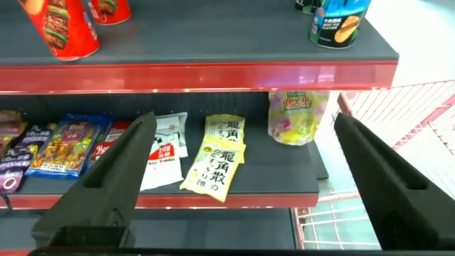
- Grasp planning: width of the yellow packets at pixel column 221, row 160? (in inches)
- 4.7 in
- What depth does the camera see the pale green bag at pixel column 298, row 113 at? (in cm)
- 68.7 cm
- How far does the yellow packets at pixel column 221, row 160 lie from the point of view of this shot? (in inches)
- 26.8 in
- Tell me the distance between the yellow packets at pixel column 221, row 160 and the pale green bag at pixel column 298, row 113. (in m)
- 0.264 m
